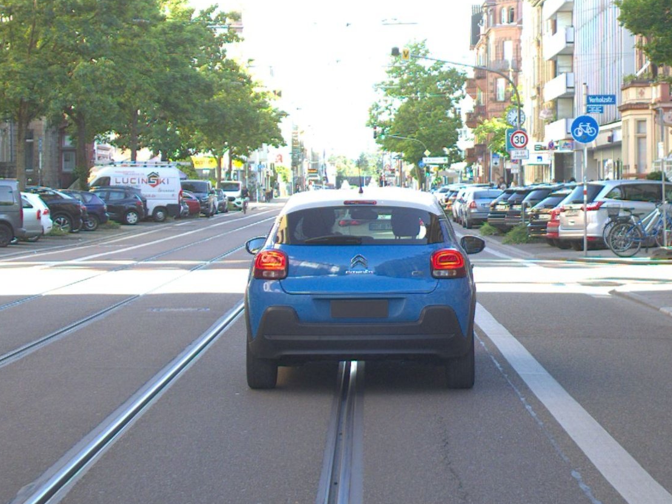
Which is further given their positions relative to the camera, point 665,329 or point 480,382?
point 665,329

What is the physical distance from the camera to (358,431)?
13189 millimetres

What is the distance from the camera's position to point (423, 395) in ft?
49.1

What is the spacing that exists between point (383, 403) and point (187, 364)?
3613mm

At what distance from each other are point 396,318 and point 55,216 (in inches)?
1759

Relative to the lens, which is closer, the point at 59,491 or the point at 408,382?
the point at 59,491

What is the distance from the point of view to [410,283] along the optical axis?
1461 centimetres

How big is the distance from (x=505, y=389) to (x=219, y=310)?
9861 millimetres

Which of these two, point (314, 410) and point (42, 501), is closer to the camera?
point (42, 501)

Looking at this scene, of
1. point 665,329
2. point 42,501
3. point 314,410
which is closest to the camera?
point 42,501

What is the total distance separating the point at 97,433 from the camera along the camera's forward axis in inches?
503

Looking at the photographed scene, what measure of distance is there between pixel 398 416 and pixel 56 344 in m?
7.47

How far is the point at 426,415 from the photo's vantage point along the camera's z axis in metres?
13.6

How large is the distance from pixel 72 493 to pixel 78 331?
1171 cm

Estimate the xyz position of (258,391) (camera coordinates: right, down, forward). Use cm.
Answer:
(-56, 100, 1511)

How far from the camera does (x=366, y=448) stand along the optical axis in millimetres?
12017

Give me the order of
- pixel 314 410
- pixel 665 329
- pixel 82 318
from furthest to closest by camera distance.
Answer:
1. pixel 82 318
2. pixel 665 329
3. pixel 314 410

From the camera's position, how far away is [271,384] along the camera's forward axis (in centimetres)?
1498

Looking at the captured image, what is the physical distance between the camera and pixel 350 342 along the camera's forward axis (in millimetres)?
14511

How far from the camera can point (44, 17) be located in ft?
201

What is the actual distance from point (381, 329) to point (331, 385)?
144cm

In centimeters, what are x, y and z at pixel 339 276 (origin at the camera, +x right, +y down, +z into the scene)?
(2, 17, 1466)

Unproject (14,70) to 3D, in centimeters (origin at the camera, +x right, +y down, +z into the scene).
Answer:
(-917, -517, 5970)
